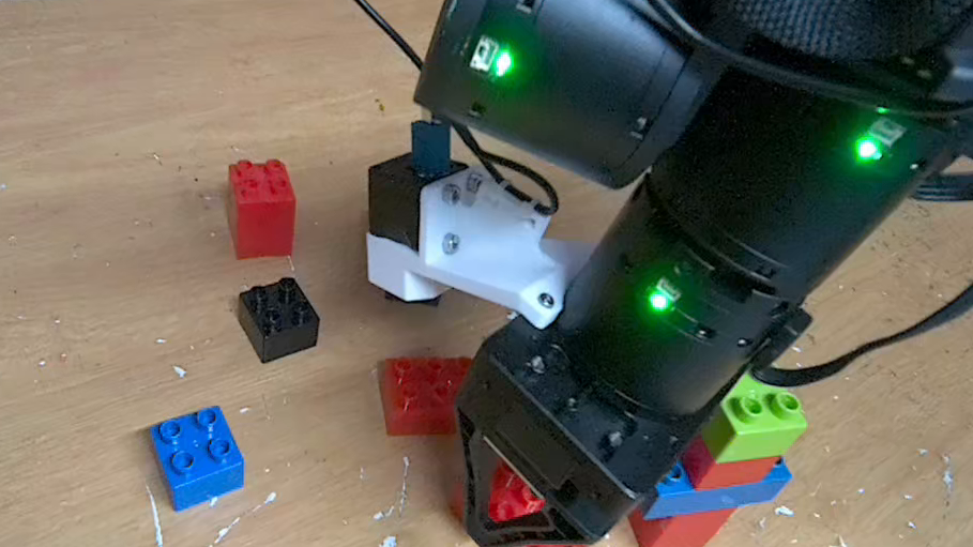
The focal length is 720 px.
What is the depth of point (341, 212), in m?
0.448
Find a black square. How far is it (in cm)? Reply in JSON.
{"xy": [277, 316], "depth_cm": 36.2}
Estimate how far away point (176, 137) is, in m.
0.462
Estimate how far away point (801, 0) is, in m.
0.159
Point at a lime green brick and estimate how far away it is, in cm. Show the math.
Location: (756, 427)
Edge pixels: (723, 462), (785, 391)
Size in the image = √((785 − 723)² + (462 − 391)²) = 94 px
True size ≈ 3.6 cm
Depth = focal length × true size ÷ size in the image = 720 × 3.6 ÷ 94 = 27.6 cm
